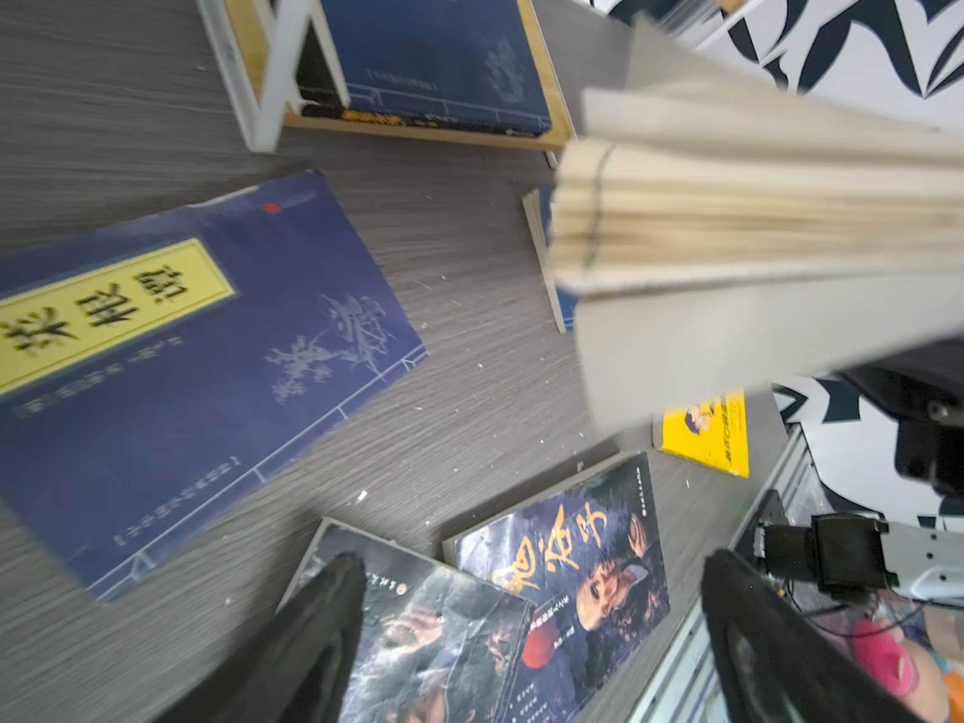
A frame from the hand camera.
| the yellow title label @ (89, 314) lateral position vs fingertips | Left by 19.1 cm. |
| left/right shift for the navy book @ (430, 64) | Left by 6.5 cm. |
| the yellow title label @ (89, 314) offset from the jaw tips along pointing direction | 10.4 cm. |
| the yellow title label @ (89, 314) up/down offset (gripper frame) | Up by 2.0 cm. |
